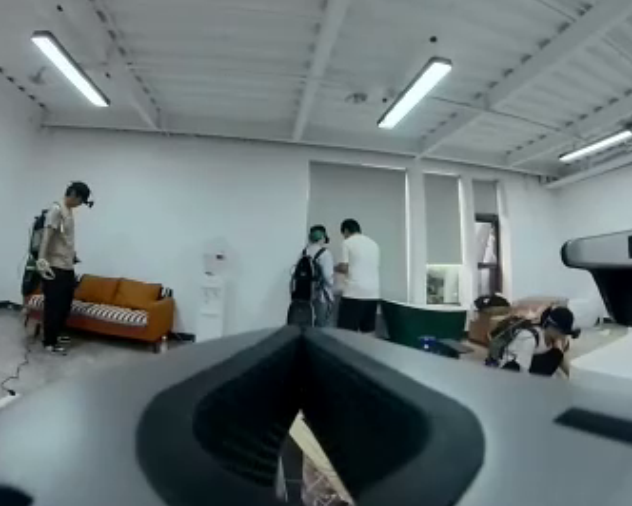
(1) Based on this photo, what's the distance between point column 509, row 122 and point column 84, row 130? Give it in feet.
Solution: 19 ft
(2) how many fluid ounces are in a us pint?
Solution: 16 fluid ounces
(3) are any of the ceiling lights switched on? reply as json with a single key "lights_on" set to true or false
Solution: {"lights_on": true}
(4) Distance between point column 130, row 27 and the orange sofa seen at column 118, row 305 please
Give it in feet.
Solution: 10 ft
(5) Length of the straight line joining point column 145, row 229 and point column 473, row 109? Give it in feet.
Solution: 14 ft
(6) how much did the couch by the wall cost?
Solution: can't tell from the photo
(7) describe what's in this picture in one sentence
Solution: a wide view of a white room with strip lights on the ceiling, where several people, some wearing backpacks and caps, stand or crouch near a sofa, a water dispenser and a dark green tub, with part of the gripper in the foreground.
